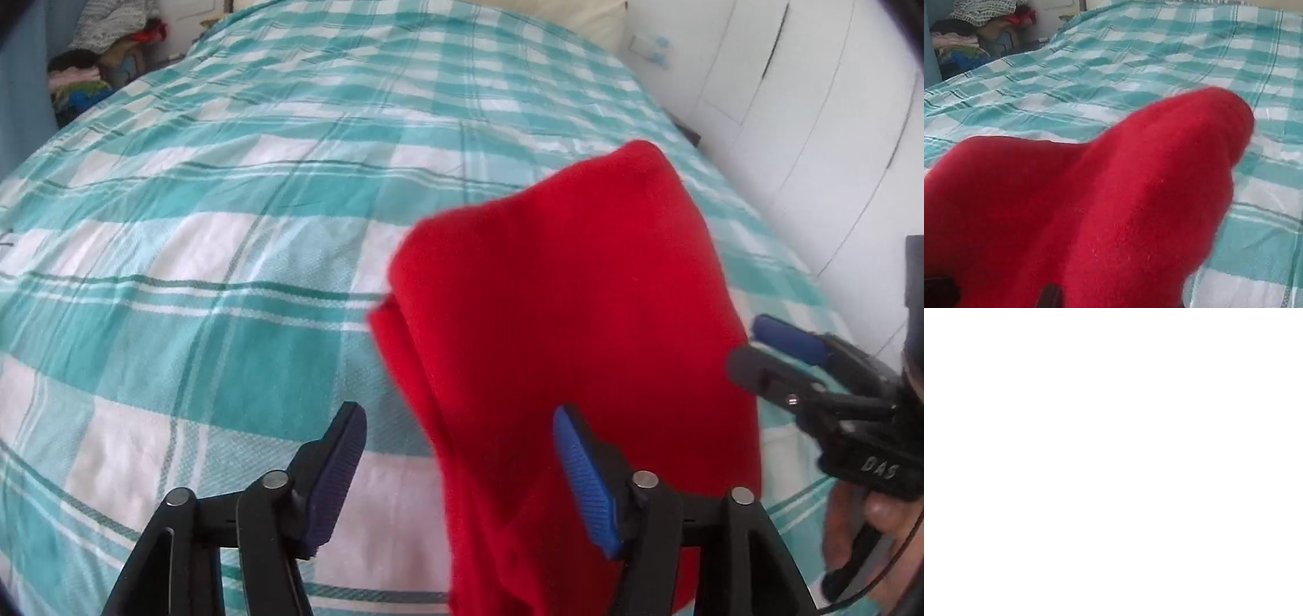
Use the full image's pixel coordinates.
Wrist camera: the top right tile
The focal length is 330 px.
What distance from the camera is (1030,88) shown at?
843 mm

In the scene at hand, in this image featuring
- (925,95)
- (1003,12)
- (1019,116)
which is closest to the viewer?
(1019,116)

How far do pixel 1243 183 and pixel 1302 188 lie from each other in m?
0.081

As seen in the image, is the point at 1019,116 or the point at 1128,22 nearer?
the point at 1019,116

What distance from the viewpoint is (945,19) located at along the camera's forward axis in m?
1.763

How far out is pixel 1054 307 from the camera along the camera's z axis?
3.60 inches

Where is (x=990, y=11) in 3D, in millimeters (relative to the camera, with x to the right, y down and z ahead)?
(-758, -936, 1832)

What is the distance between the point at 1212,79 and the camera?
83.7cm

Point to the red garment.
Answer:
[1083, 227]

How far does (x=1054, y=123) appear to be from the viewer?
597 millimetres

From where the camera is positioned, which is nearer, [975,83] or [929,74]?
[975,83]

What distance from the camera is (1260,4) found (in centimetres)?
114.5

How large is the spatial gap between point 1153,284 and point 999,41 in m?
2.153

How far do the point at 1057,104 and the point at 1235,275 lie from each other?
0.554m

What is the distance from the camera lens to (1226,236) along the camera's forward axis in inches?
11.50

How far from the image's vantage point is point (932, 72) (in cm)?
164.4

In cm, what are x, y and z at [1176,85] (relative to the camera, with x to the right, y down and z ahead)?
(14.8, -16.6, 76.3)

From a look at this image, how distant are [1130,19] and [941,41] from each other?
1.147 metres
